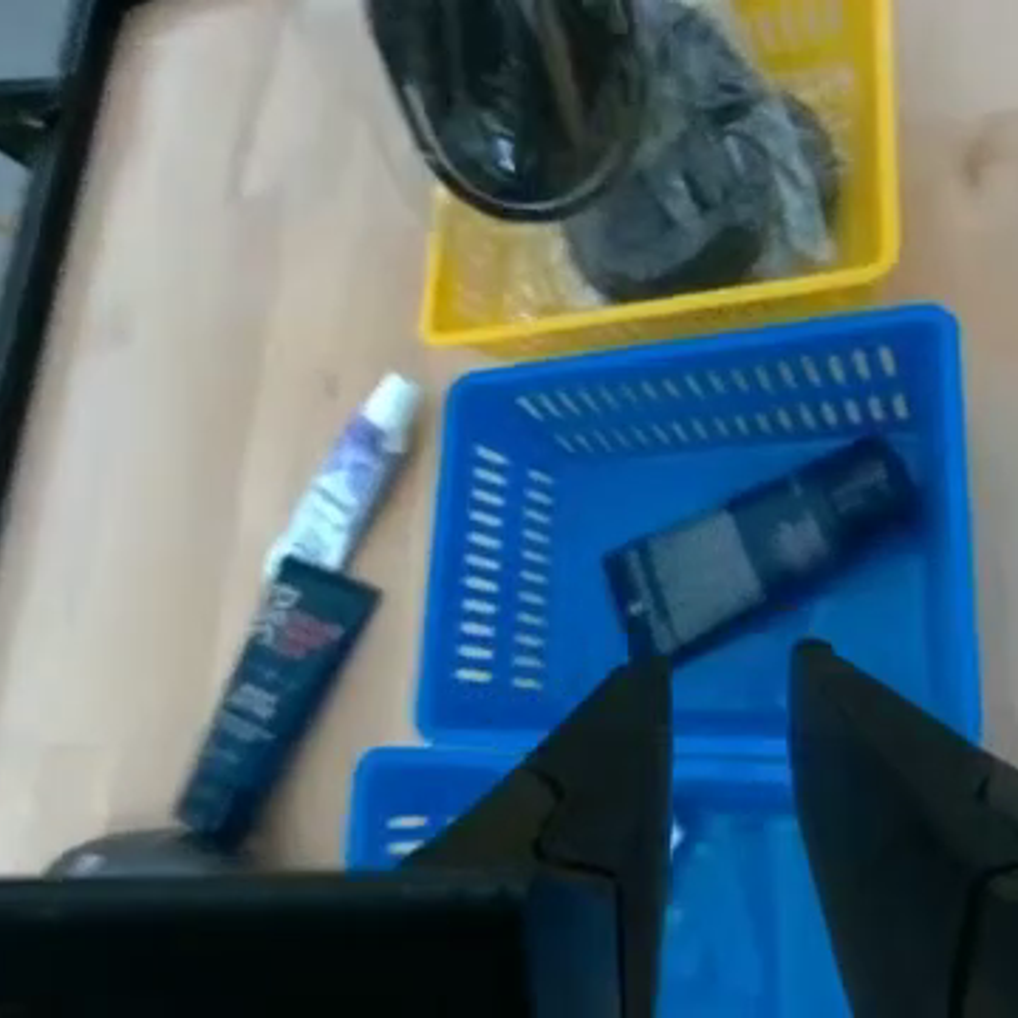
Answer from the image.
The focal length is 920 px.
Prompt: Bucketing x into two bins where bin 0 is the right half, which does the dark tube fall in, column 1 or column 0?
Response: Column 0

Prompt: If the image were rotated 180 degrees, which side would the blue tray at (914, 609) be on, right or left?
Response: Left

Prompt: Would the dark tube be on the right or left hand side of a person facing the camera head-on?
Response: Left

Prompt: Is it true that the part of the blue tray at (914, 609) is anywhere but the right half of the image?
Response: No

